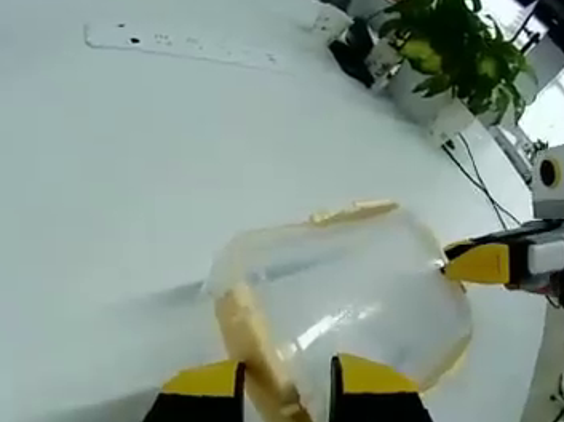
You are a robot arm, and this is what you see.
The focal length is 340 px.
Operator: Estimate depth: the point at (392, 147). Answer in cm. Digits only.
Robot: 50.6
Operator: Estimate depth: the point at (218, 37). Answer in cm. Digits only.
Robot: 41.0
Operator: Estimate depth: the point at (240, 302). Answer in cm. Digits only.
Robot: 12.1
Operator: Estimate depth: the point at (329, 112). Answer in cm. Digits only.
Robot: 45.0
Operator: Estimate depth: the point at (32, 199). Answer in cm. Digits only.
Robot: 16.2
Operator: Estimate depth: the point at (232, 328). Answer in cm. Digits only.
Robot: 12.0
